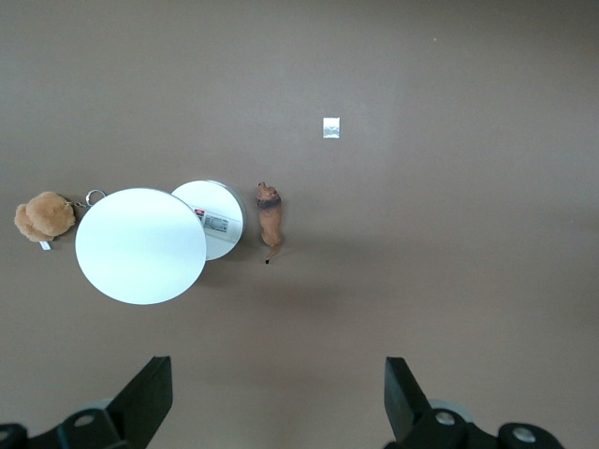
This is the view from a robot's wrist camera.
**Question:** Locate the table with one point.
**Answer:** (276, 402)

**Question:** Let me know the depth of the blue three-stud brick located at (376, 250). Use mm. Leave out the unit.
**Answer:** Not in frame.

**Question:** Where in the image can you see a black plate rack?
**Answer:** Not visible.

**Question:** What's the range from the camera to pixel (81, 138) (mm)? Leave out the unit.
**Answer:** 534

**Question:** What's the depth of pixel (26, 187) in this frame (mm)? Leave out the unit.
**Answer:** 544

